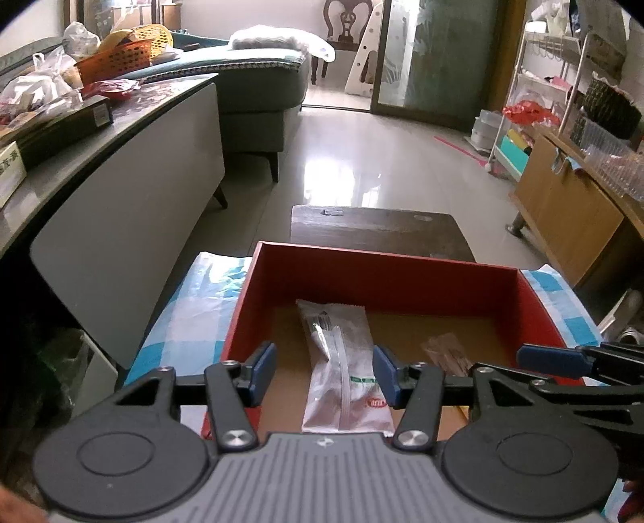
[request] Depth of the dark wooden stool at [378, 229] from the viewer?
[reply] approximately 42.6 centimeters
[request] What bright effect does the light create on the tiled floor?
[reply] A shiny reflection
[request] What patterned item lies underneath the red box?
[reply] A blue-and-white checked cloth
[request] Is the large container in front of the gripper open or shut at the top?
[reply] Open
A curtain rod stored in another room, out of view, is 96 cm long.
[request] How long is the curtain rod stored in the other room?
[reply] The curtain rod is 96 cm long.
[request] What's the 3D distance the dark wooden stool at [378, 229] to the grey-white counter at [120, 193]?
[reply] approximately 37.1 centimeters
